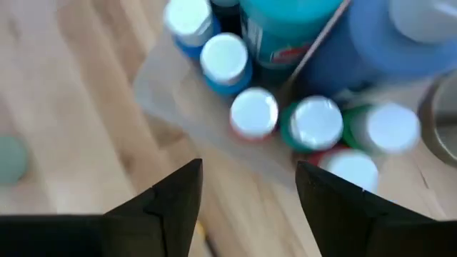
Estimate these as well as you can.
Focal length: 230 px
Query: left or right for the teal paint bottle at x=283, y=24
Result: right
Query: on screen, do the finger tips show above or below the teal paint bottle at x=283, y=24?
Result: below
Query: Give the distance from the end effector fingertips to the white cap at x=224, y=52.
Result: 7 centimetres
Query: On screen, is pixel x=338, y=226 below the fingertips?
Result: yes
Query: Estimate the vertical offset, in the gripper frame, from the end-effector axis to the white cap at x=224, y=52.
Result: 5 centimetres up
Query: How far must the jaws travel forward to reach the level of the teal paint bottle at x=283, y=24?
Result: 1 centimetre
